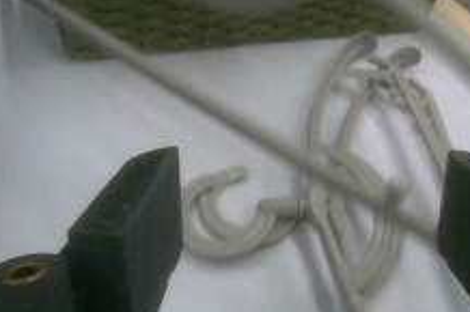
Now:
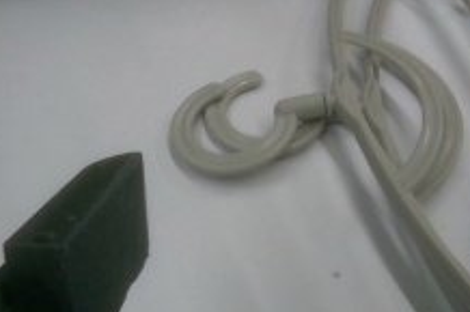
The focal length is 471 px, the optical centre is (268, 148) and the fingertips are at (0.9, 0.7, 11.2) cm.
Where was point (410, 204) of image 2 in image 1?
[356, 301]
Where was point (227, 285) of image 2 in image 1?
out of view
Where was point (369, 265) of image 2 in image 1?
out of view
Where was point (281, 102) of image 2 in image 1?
[264, 200]
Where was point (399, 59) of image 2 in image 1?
[361, 172]
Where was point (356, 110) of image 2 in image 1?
[323, 214]
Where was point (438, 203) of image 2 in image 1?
[377, 301]
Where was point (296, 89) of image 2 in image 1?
[276, 189]
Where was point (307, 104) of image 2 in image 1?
[284, 205]
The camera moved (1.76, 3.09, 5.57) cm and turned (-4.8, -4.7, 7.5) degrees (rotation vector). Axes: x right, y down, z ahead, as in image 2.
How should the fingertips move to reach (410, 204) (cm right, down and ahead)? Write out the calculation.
Match in image 1: (356, 301)
Lens distortion: small
Without the rotation = (356, 301) rotated by (4.8, 4.7, -7.5) degrees = (411, 246)
Disparity in y = 246 − 204 = 42 px
Pixels from centre = 246 − 148 = 98 px
Depth = (focal length × move down − pixels from centre × move ahead) ÷ disparity = (471 × 3.09 − 98 × 5.57) ÷ 42 = (1455.39 − 545.86) ÷ 42 = 909.53 ÷ 42 = 21.7 cm
Right of the camera = (x − centre x) × depth ÷ focal length = (410 − 268) × 21.7 ÷ 471 = 6.5 cm
Down from the camera = (y − centre y) × depth ÷ focal length = (204 − 148) × 21.7 ÷ 471 = 2.6 cm
From the fingertips = (right, down, depth) − fingertips = (6.5, 2.6, 21.7) − (0.9, 0.7, 11.2) = (5.6, 1.9, 10.5) cm
Would the fingertips close on that exact spot? no
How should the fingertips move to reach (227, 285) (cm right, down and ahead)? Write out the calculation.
Match in image 1: out of view, so can't triangulate
Depth ≈ 19.4 cm
Right of the camera = (x − centre x) × depth ÷ focal length = (227 − 268) × 19.4 ÷ 471 = -1.7 cm
Down from the camera = (y − centre y) × depth ÷ focal length = (285 − 148) × 19.4 ÷ 471 = 5.6 cm
From the fingertips = (right, down, depth) − fingertips = (-1.7, 5.6, 19.4) − (0.9, 0.7, 11.2) = (-2.6, 4.9, 8.2) cm
Would the fingertips close on that exact spot? no
